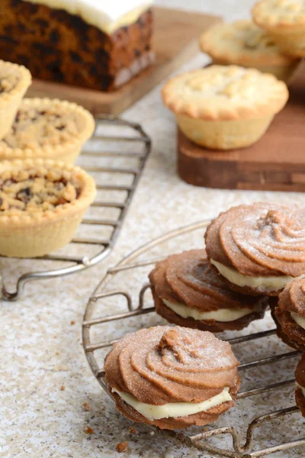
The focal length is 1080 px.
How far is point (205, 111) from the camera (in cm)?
67.1
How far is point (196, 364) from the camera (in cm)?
47.3
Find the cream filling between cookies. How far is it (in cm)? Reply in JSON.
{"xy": [173, 407], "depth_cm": 46.8}
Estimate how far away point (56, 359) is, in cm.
55.2
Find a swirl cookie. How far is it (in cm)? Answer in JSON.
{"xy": [171, 376], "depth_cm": 46.7}
